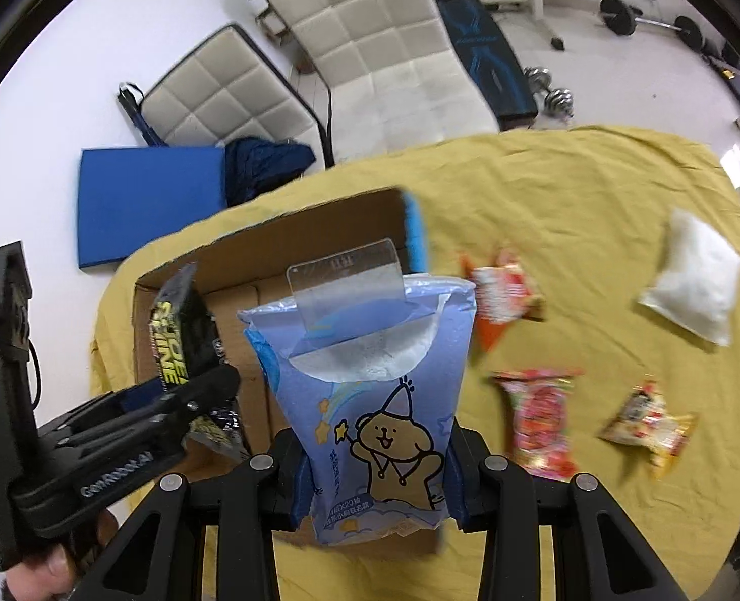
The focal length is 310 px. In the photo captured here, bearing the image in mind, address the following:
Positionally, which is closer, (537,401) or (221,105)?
(537,401)

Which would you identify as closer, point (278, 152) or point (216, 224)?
point (216, 224)

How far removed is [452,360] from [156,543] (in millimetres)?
90

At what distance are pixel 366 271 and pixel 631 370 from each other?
0.956ft

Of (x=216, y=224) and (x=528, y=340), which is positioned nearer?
(x=528, y=340)

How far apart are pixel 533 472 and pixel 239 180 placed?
2.879 feet

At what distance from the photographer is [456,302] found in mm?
82

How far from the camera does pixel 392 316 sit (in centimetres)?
8.2

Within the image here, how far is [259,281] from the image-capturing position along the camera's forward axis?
1.171 feet

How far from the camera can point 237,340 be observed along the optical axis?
0.36m

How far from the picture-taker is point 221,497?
0.195 ft

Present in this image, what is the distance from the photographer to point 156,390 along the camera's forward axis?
16.8 cm

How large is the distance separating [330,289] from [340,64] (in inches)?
38.19

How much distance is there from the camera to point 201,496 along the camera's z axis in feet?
0.20

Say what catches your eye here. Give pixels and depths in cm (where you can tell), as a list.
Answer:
- blue tissue pack (364, 400): 8.3 cm
- white pouch (692, 283)
- table (607, 183): 24.0 cm

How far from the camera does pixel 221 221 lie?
408mm

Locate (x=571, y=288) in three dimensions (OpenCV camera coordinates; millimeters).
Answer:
(191, -15, 250)

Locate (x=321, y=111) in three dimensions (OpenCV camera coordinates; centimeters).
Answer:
(-15.1, -58.3, 82.0)
